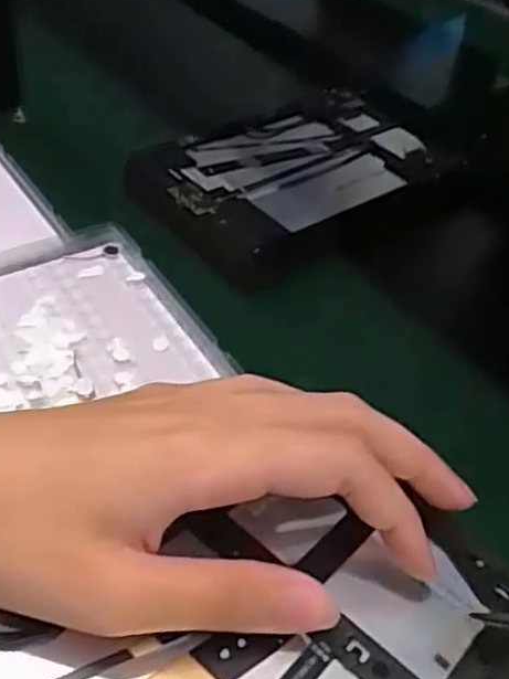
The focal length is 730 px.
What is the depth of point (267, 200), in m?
0.568
